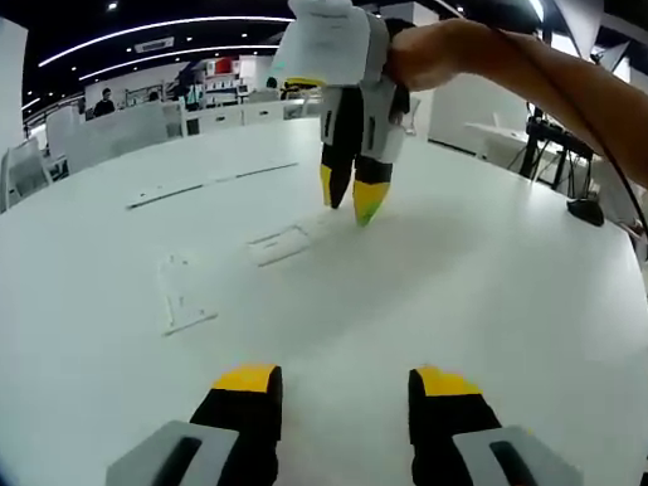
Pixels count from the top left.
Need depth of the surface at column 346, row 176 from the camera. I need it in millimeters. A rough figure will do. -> 256 millimetres or so.
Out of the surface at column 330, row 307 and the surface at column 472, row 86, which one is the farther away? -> It would be the surface at column 472, row 86.
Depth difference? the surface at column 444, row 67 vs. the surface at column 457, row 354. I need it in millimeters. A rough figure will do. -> I'd say 24 millimetres.
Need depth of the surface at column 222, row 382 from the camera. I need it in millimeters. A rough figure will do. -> The camera is 87 millimetres from the surface at column 222, row 382.
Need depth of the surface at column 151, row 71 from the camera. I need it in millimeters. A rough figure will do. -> 4247 millimetres or so.
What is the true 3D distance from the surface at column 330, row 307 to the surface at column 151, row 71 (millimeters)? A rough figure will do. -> Looks like 7031 millimetres.
